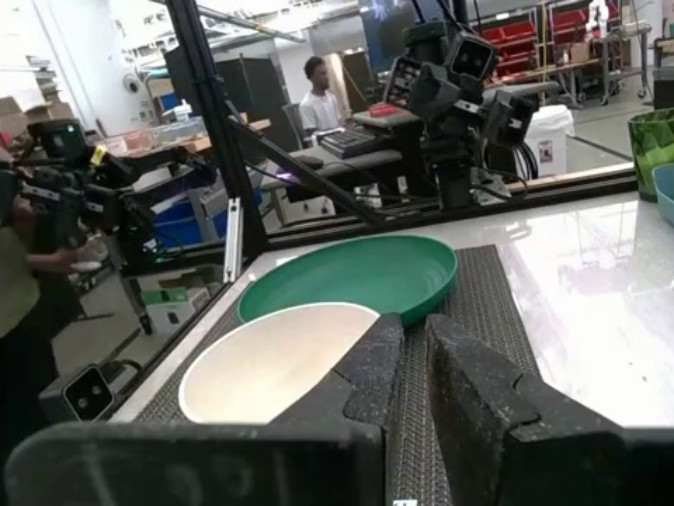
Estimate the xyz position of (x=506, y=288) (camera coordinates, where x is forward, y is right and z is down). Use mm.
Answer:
(492, 190, 40)

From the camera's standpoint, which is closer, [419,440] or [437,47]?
[419,440]

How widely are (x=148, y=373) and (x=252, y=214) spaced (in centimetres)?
39.2

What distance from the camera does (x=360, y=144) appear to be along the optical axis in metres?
1.326

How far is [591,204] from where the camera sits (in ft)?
2.204

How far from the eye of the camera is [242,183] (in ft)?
2.740

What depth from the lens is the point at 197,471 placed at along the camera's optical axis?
0.115ft

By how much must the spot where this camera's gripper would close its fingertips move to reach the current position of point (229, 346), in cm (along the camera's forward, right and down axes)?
(27.7, -10.8, 5.9)

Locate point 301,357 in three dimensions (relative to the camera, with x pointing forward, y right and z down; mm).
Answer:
(408, -31, 94)

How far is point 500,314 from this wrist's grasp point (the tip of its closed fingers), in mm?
369

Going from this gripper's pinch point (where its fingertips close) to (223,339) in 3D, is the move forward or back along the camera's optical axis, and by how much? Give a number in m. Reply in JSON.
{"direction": "forward", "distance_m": 0.277}

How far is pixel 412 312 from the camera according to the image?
0.439 m

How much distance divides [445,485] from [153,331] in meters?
3.410

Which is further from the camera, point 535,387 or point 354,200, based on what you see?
point 354,200

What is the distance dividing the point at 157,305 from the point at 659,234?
3.240 metres

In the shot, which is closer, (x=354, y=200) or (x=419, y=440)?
(x=419, y=440)

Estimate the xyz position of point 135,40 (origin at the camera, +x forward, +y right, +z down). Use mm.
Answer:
(5073, -2171, -2306)

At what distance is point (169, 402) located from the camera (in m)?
0.459

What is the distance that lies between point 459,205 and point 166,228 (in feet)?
8.295

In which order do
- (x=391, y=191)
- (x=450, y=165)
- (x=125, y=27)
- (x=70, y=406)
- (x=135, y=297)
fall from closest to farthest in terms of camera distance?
(x=70, y=406) < (x=450, y=165) < (x=391, y=191) < (x=135, y=297) < (x=125, y=27)

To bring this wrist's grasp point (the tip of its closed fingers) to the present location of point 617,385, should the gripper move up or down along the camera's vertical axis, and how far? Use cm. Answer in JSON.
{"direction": "down", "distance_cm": 7.8}

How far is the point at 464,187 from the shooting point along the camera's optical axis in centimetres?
75.2

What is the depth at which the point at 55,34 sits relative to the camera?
15.150 ft

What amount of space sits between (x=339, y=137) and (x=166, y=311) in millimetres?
2213

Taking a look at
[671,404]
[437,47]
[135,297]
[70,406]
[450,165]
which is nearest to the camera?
[671,404]

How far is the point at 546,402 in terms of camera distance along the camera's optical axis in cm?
6.1

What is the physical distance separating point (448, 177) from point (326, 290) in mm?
298
